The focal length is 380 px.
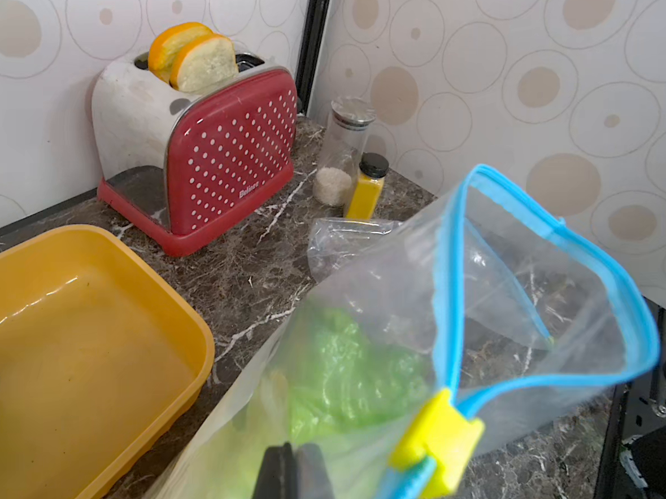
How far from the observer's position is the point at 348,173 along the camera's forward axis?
2.047ft

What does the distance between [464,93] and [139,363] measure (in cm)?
66.0

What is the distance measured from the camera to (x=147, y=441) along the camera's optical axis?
29.4 centimetres

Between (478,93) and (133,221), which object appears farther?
(478,93)

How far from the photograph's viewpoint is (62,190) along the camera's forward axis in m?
0.535

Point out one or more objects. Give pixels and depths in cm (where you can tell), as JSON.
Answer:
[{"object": "red dotted toaster", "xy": [224, 156], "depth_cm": 46.1}, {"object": "yellow slider", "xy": [438, 441]}]

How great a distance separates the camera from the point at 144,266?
391 millimetres

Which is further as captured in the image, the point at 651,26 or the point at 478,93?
the point at 478,93

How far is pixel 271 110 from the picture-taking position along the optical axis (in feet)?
1.660

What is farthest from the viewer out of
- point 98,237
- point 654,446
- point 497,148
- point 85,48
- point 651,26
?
point 497,148

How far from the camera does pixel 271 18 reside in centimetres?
70.6

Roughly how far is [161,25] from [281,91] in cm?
21.7

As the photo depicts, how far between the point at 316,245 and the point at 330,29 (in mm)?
485

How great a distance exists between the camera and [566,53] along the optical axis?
0.605 metres

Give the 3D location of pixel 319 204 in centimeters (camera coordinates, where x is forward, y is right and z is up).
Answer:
(64.8, -2.7, 7.2)

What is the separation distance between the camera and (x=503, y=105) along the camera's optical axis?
0.683 metres

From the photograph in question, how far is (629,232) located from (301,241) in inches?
20.81

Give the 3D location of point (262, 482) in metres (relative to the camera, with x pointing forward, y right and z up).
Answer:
(0.077, -0.015, -0.045)
